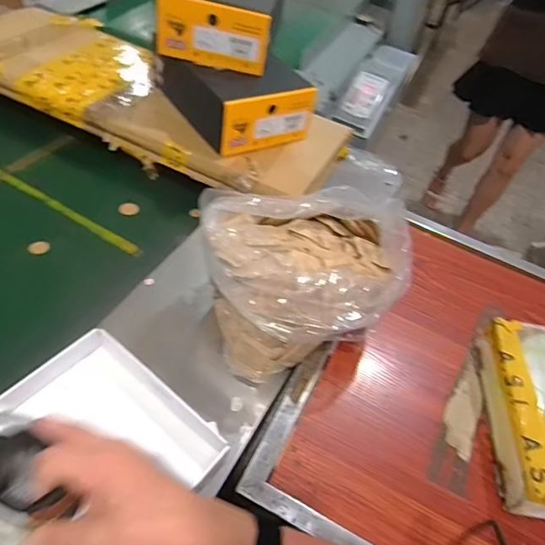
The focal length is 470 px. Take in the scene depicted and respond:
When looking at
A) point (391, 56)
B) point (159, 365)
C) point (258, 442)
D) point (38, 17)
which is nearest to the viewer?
point (258, 442)

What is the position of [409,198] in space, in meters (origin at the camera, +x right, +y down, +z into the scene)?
(0.650, -0.351, 2.253)

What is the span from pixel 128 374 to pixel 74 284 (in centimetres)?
28.0

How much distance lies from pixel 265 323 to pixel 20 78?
0.786m

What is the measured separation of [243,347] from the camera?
0.628m

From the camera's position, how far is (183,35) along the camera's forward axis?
0.871 m

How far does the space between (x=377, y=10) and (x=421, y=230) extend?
1.042 meters

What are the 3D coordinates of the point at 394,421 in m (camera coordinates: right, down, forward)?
(0.157, 0.192, 0.609)

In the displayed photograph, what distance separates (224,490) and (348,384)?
8.36 inches

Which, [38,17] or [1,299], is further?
[38,17]

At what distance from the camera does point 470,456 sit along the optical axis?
23.71 inches

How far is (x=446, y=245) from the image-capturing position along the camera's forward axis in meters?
0.849

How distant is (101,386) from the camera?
2.008 feet

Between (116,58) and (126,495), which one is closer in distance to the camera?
(126,495)

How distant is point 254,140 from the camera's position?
91.3cm

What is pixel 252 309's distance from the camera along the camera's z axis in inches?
23.29

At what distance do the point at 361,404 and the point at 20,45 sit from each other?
1061 mm

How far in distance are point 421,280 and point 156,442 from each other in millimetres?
482

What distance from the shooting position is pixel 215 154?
0.888 meters

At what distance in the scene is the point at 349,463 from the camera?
580 millimetres

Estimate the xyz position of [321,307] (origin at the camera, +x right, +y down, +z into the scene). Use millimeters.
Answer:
(60, 44, 588)

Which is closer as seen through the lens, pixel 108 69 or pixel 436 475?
pixel 436 475

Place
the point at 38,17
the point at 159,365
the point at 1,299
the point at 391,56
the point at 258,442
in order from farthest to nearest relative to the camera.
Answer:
1. the point at 391,56
2. the point at 38,17
3. the point at 1,299
4. the point at 159,365
5. the point at 258,442
